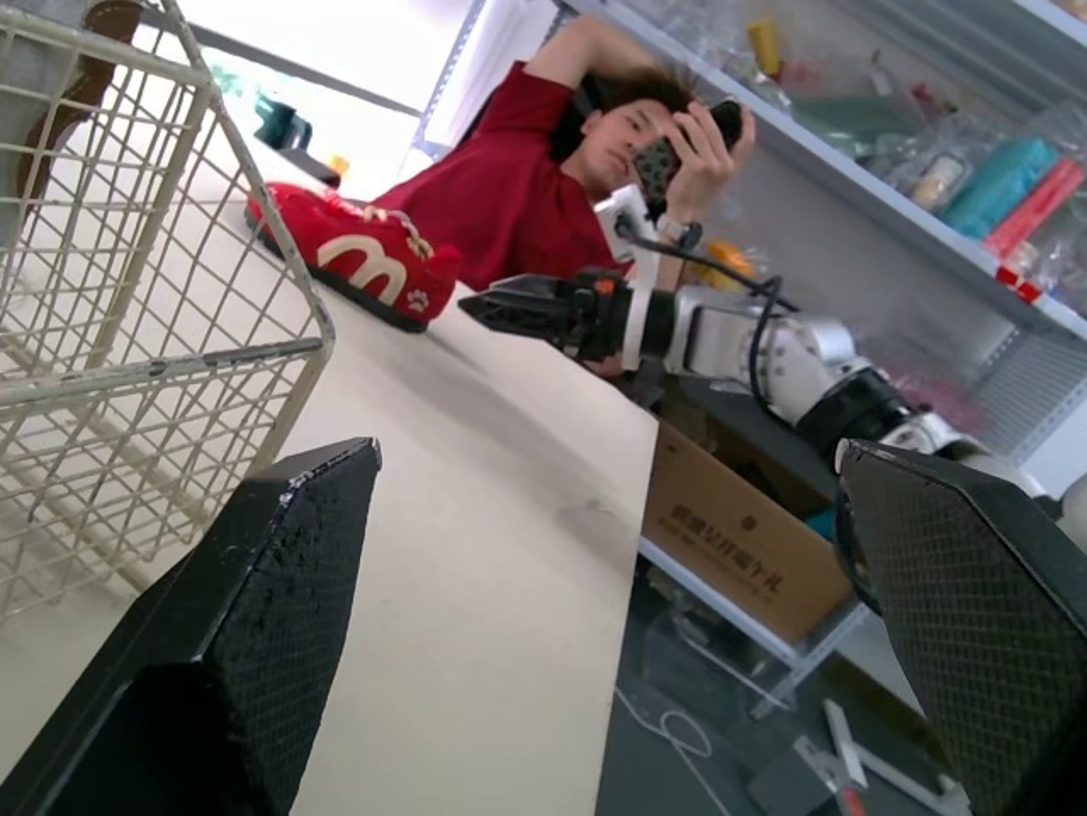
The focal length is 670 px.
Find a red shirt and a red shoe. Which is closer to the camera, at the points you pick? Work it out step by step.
Red shirt: at (496, 199), depth ≈ 95.6 cm
Red shoe: at (367, 254), depth ≈ 47.3 cm
Depths: 47.3 < 95.6
Answer: red shoe
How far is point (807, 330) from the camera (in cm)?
42.5
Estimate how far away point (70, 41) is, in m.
0.154
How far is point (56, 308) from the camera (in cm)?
27.3
